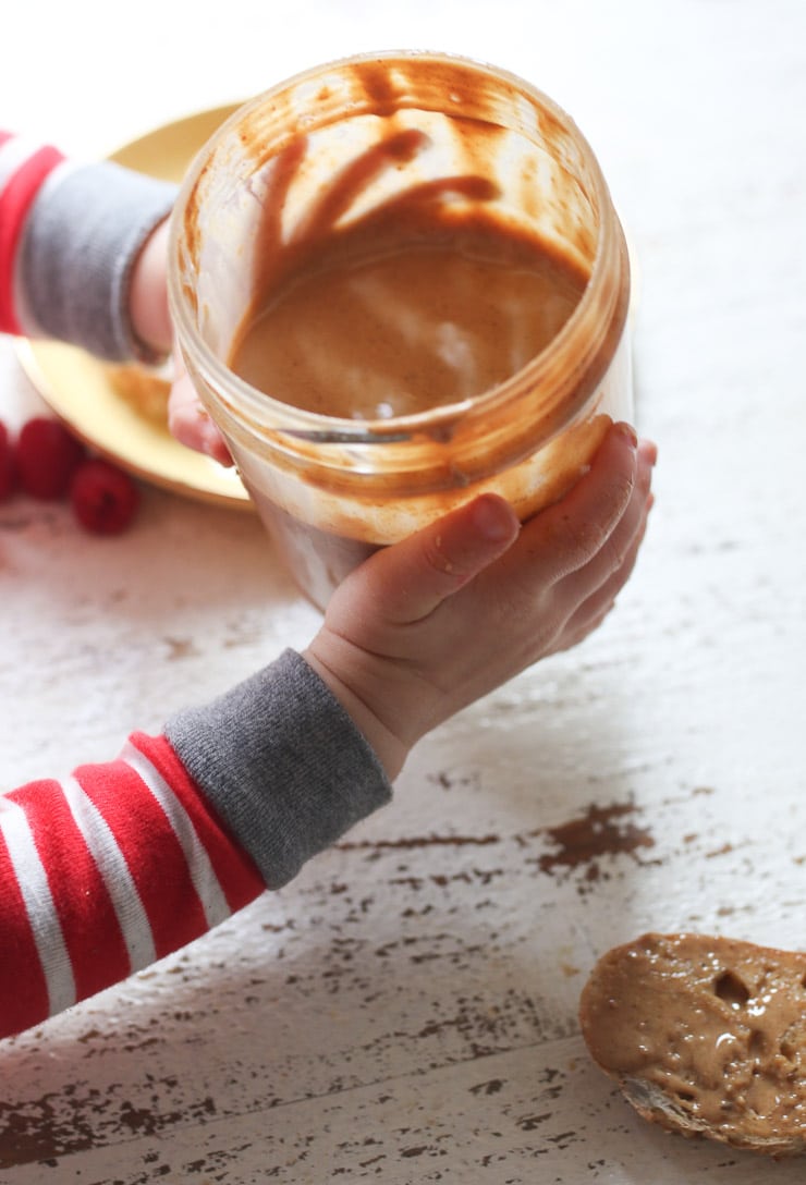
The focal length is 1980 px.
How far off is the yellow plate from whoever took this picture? 19.0 in
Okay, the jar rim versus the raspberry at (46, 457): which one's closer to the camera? the jar rim
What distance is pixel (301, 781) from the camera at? 15.7 in
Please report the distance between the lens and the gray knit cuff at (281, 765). 15.6 in
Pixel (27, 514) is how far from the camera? 18.6 in
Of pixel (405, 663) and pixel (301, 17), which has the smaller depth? pixel (405, 663)
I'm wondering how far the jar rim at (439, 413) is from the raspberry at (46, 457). 6.4 in
